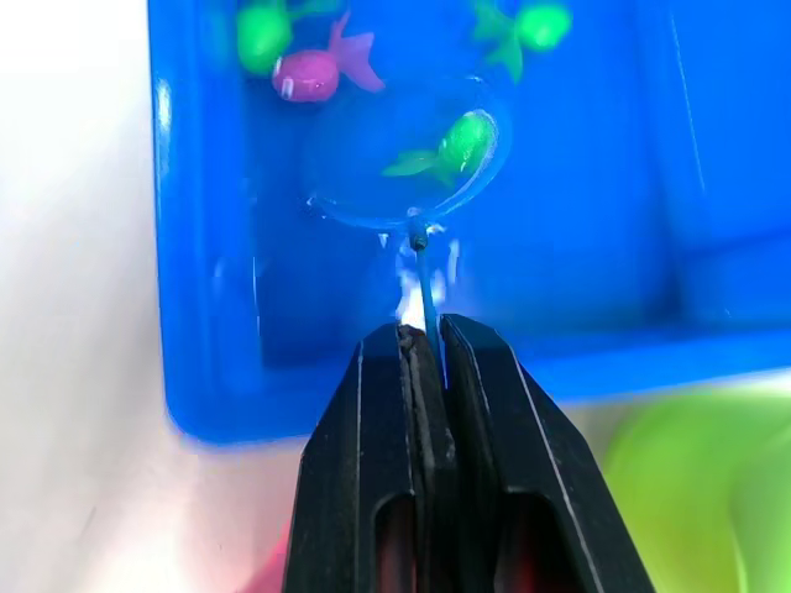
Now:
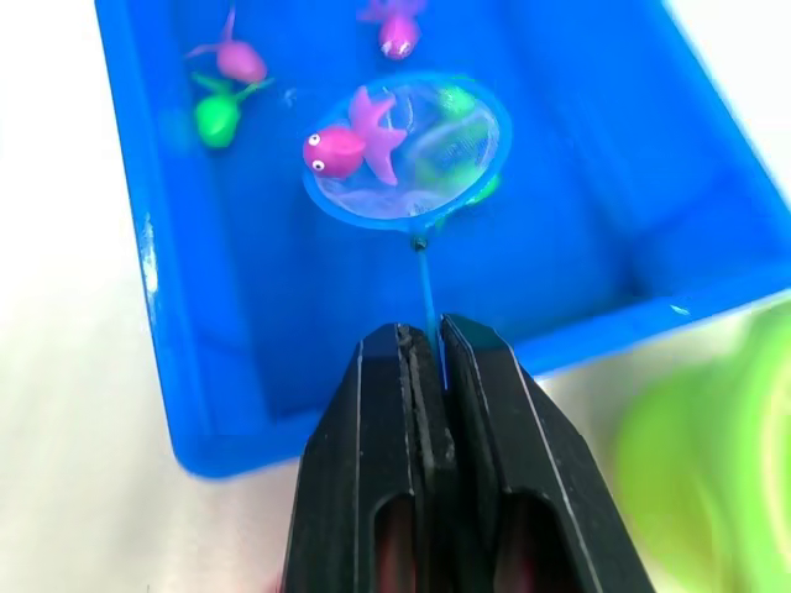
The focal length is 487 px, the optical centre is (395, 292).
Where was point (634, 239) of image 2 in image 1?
[673, 252]
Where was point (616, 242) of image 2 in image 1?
[652, 250]
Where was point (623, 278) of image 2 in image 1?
[650, 290]
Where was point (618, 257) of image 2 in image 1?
[651, 267]
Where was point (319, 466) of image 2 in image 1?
on the gripper
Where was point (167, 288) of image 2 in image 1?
[173, 214]
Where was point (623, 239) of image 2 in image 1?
[661, 248]
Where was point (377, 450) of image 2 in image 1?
on the gripper
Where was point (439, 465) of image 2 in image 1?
on the gripper
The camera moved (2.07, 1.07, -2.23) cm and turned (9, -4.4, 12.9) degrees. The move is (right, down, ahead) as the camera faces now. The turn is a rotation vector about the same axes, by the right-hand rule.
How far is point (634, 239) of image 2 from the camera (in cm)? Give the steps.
Same point in image 1: (673, 252)
Lens distortion: small
With the camera's turn undone = (673, 252) rotated by (-9, 4.4, -12.9) degrees = (713, 260)
Disparity in x = 713 − 634 = 79 px
Pixels from centre = 713 − 395 = 318 px
Depth = (focal length × move right − pixels from centre × move ahead) ÷ disparity = (487 × 2.07 − 318 × (-2.23)) ÷ 79 = (1008.09 − (-709.14)) ÷ 79 = 1717.23 ÷ 79 = 21.7 cm
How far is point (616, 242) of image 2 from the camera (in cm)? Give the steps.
Same point in image 1: (652, 250)
Lens distortion: small
With the camera's turn undone = (652, 250) rotated by (-9, 4.4, -12.9) degrees = (691, 263)
Disparity in x = 691 − 616 = 75 px
Pixels from centre = 691 − 395 = 296 px
Depth = (focal length × move right − pixels from centre × move ahead) ÷ disparity = (487 × 2.07 − 296 × (-2.23)) ÷ 75 = (1008.09 − (-660.08)) ÷ 75 = 1668.17 ÷ 75 = 22.2 cm
